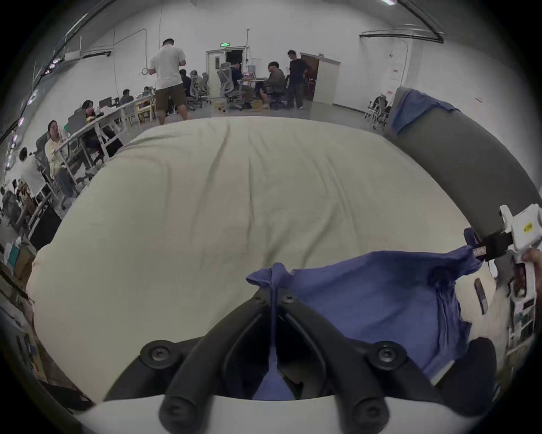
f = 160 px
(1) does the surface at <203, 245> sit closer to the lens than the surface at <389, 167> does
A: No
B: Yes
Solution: B
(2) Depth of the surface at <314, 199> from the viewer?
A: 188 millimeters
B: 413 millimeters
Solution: B
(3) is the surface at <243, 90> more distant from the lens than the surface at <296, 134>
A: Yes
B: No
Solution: A
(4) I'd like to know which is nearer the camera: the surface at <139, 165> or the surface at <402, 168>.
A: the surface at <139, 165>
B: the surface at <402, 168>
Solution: A
